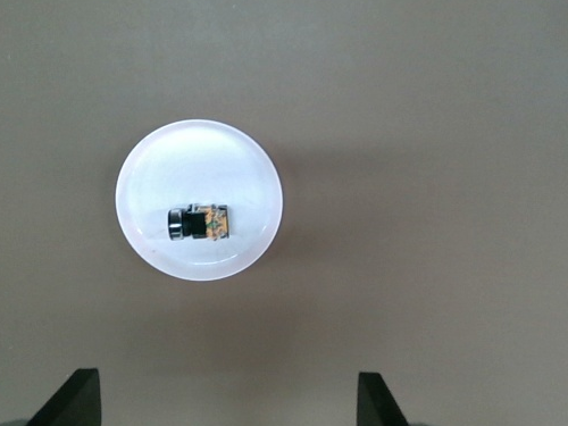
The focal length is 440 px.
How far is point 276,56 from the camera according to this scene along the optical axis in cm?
46.8

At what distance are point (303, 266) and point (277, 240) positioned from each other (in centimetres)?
4.7

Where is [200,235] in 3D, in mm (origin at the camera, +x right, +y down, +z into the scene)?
(-92, 25, 482)

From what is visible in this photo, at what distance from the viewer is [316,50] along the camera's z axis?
0.470 metres

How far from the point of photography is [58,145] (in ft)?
1.547

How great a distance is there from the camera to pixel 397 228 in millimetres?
531

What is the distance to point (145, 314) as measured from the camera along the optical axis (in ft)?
1.750

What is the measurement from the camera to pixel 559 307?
1.901 ft

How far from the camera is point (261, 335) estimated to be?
55.4cm

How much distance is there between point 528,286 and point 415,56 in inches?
12.75

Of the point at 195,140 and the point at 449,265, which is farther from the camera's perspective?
the point at 449,265

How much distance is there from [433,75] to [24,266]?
20.33 inches

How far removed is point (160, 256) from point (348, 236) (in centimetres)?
22.2

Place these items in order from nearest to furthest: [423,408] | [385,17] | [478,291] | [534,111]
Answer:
[385,17], [534,111], [478,291], [423,408]

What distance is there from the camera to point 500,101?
502mm

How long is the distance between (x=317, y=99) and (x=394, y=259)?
0.214 metres

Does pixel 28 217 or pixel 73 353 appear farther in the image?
pixel 73 353

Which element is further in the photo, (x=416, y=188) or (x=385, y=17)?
(x=416, y=188)

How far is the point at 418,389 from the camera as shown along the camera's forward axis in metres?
0.594

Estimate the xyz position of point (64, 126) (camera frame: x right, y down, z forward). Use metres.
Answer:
(-0.239, -0.094, 0.467)

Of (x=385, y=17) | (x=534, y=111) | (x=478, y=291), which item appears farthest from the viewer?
(x=478, y=291)

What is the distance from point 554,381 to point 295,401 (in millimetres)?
355

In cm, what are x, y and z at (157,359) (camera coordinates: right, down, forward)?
(-16.3, 18.8, 55.1)
